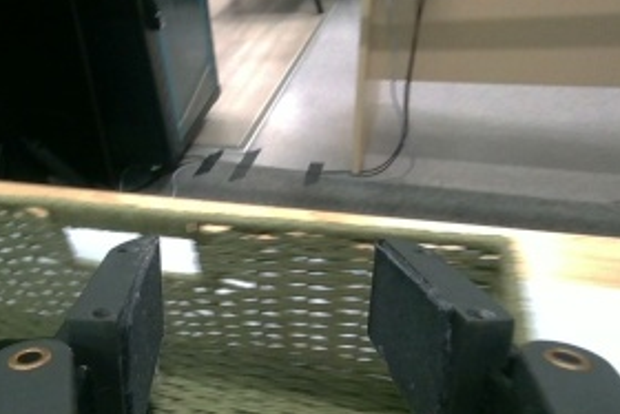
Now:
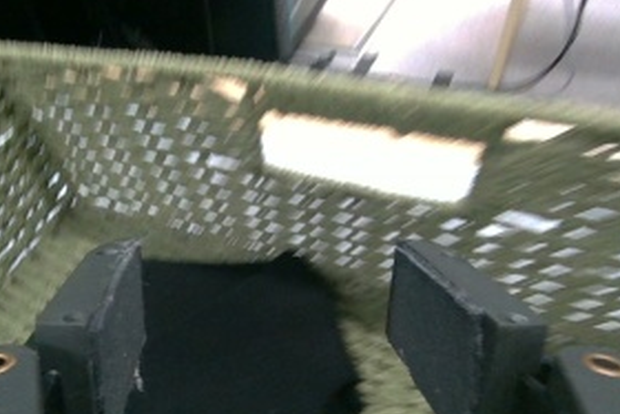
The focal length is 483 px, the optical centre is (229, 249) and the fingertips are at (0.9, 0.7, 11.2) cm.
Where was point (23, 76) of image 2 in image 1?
out of view
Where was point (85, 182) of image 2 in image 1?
out of view
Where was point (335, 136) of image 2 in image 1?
[112, 237]
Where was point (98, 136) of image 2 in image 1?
out of view
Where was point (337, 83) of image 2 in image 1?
[100, 205]
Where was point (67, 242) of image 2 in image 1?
out of view
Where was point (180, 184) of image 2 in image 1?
[25, 280]
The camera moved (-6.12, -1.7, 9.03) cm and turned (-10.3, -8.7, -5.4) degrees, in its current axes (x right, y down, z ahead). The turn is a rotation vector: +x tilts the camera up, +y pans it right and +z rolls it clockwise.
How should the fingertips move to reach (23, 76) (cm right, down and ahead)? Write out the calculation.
Same point in image 1: out of view, so can't triangulate
Depth by eye ≈ 23.4 cm
Right of the camera ≈ -10.1 cm
Down from the camera ≈ -8.5 cm
From the fingertips = (right, down, depth) - fingertips = (-10.1, -8.5, 23.4) - (0.9, 0.7, 11.2) = (-11.0, -9.2, 12.2) cm
Between the fingers? no
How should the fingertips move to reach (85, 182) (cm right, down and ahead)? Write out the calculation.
Same point in image 1: out of view, so can't triangulate
Depth by eye ≈ 29.1 cm
Right of the camera = (x - centre x) · depth / focal length = (85 - 229) · 29.1 / 483 = -8.7 cm
Down from the camera = (y - centre y) · depth / focal length = (182 - 249) · 29.1 / 483 = -4.0 cm
From the fingertips = (right, down, depth) - fingertips = (-8.7, -4.0, 29.1) - (0.9, 0.7, 11.2) = (-9.6, -4.7, 17.9) cm
Between the fingers? no
